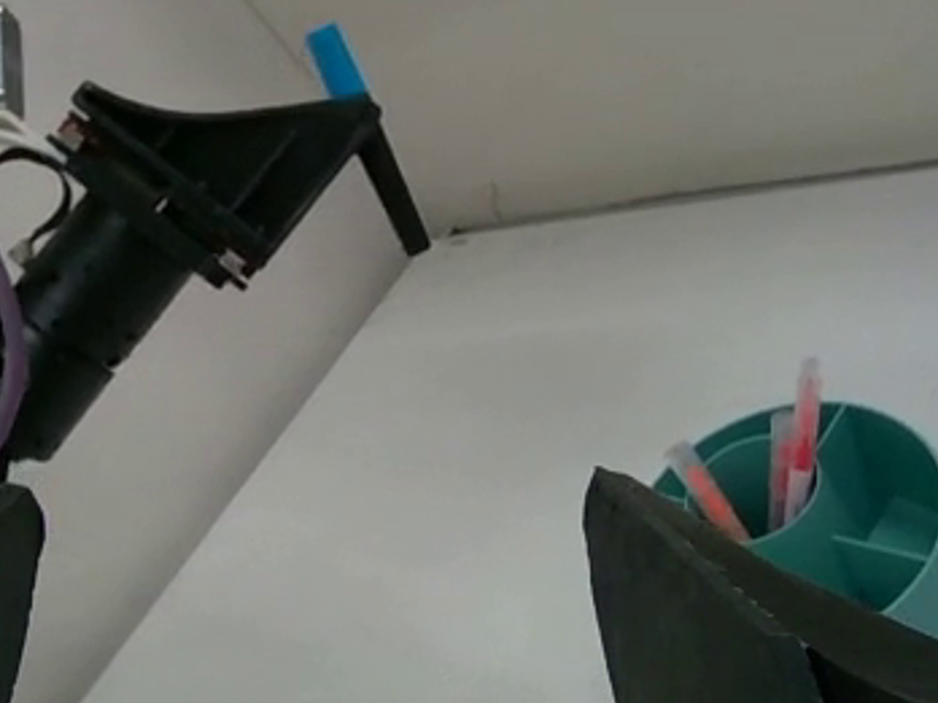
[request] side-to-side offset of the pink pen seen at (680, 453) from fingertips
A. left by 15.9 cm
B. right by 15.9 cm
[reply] B
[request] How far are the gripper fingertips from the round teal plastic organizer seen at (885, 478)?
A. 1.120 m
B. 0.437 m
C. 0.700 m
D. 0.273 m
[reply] B
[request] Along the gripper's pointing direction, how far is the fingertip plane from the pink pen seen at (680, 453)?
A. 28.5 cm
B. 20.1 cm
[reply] B
